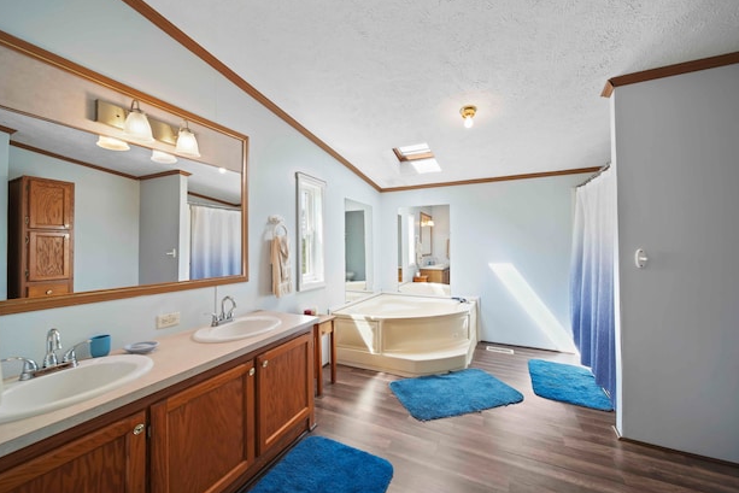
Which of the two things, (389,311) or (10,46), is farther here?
(389,311)

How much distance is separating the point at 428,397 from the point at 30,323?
261 cm

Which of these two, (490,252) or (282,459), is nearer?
(282,459)

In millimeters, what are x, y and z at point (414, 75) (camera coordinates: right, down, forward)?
(325, -1242, 2040)

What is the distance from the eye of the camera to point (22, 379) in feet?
3.70

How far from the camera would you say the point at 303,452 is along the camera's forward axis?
183 centimetres

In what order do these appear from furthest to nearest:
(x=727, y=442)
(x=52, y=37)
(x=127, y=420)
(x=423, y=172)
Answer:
(x=423, y=172) → (x=727, y=442) → (x=52, y=37) → (x=127, y=420)

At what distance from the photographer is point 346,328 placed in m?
3.25

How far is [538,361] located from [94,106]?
444cm

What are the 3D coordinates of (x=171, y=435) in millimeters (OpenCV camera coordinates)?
(-852, 818, 1200)

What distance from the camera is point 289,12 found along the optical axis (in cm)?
163

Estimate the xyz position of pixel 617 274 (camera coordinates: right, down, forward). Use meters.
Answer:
(1.75, 0.20, 1.94)

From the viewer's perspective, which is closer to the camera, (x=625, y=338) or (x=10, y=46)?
(x=10, y=46)

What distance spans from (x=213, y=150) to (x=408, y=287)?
11.7 feet

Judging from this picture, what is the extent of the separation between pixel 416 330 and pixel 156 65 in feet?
10.1

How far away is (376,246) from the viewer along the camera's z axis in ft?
14.9

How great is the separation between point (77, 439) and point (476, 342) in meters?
3.96

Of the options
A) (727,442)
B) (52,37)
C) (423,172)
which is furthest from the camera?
(423,172)

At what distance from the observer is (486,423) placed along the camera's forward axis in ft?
7.03

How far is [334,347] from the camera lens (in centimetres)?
284

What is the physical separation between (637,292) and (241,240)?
2867mm

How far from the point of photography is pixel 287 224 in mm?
2668

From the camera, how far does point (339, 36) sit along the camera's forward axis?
1768 millimetres
